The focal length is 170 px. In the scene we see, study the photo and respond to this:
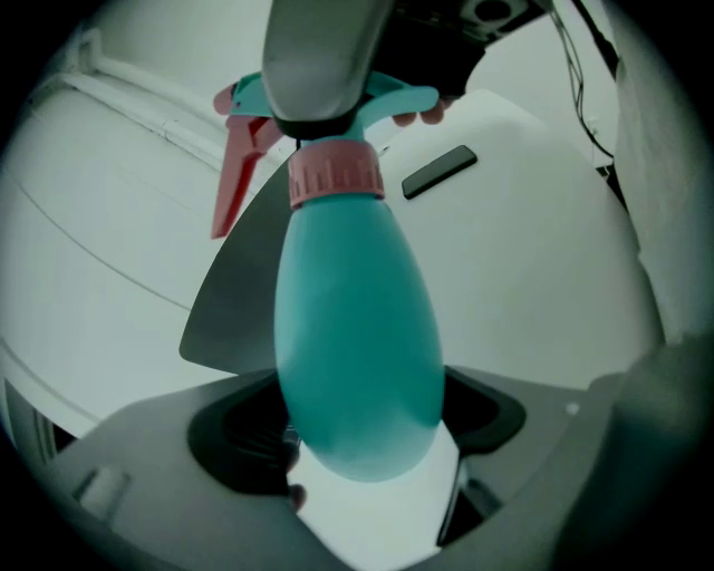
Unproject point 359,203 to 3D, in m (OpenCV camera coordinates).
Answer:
(0.000, -0.033, 0.065)

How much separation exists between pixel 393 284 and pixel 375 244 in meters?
0.017

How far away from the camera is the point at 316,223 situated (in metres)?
0.062

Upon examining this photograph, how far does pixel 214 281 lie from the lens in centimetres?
26.2

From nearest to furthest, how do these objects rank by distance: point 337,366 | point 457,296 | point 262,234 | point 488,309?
point 337,366 < point 488,309 < point 457,296 < point 262,234

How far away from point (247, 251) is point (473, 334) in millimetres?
411

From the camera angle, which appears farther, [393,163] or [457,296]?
[393,163]

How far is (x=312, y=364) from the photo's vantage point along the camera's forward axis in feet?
0.189

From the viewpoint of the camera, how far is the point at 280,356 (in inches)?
2.63

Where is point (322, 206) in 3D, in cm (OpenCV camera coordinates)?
(-1.4, -3.0, 6.2)

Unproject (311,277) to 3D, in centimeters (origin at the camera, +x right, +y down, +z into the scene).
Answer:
(-1.7, -0.3, 5.9)

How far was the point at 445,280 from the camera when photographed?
206 mm

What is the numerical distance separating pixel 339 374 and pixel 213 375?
1.983ft

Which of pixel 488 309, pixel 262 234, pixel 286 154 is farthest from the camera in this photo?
pixel 286 154

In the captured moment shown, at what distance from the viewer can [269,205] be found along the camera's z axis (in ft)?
1.166

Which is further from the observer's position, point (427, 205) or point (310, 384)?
point (427, 205)

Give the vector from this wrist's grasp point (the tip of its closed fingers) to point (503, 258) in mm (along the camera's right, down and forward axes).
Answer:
(160, -84, 49)

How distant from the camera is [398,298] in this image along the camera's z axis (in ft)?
0.201

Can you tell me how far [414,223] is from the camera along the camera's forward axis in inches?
11.38

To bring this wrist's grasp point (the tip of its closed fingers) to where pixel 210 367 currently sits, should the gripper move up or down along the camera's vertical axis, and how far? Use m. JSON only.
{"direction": "down", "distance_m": 0.103}

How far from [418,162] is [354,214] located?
17.06 inches

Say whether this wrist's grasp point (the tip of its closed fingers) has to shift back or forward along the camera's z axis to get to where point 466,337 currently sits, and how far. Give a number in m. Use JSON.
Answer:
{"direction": "forward", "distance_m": 0.049}

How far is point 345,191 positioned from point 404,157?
509mm

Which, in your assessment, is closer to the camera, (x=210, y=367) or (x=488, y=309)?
(x=488, y=309)

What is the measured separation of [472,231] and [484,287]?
0.085 meters

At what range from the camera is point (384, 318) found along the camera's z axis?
57 millimetres

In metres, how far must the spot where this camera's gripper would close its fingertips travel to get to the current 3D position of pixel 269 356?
0.310
